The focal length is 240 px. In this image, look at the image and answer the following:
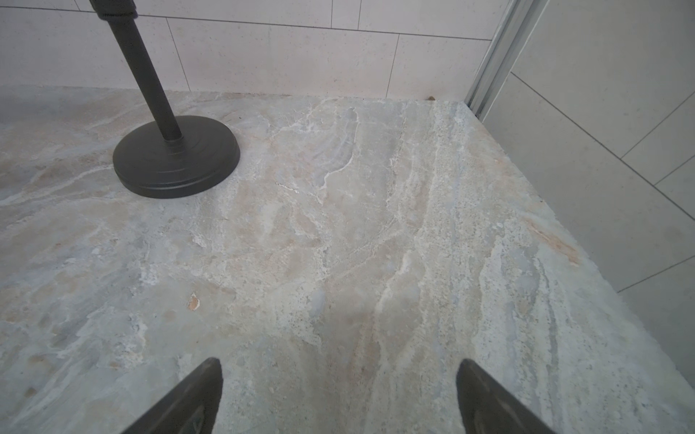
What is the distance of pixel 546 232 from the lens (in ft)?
0.792

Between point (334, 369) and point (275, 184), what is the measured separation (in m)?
0.175

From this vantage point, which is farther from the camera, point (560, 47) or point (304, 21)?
point (304, 21)

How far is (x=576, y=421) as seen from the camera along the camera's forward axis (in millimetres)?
149

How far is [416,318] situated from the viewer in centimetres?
18.0

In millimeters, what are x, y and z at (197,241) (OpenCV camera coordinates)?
(-118, 9, 207)

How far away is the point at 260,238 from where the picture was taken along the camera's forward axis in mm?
214

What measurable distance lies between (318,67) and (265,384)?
1.264 ft

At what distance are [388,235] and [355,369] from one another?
0.110 m

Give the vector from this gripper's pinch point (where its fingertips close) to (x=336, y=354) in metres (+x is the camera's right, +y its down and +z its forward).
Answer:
(-0.001, 0.027, 0.067)

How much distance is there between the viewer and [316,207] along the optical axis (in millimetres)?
240

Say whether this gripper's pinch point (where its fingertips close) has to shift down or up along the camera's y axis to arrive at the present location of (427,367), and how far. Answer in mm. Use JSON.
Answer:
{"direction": "down", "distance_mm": 34}

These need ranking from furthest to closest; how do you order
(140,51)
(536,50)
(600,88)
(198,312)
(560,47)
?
(536,50) > (560,47) > (600,88) > (140,51) > (198,312)

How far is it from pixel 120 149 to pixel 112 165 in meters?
0.025

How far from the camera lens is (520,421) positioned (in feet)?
0.208

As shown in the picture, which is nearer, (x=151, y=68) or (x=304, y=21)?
(x=151, y=68)

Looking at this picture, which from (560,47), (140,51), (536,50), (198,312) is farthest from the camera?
(536,50)

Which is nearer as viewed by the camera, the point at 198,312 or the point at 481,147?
the point at 198,312

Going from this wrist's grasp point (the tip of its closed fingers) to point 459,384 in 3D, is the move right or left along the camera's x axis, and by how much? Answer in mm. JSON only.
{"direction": "right", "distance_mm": 45}

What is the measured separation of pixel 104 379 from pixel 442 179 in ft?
1.057

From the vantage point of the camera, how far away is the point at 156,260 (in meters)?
0.194

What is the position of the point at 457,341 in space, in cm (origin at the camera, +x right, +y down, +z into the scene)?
(8.6, 7.4, 17.3)

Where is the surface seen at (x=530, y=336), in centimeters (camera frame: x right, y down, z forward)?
(14.3, 7.3, 17.9)

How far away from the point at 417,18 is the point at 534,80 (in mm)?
171

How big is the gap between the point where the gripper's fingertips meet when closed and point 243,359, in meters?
0.090

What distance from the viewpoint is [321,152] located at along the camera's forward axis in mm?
294

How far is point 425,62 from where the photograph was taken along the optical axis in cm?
37.6
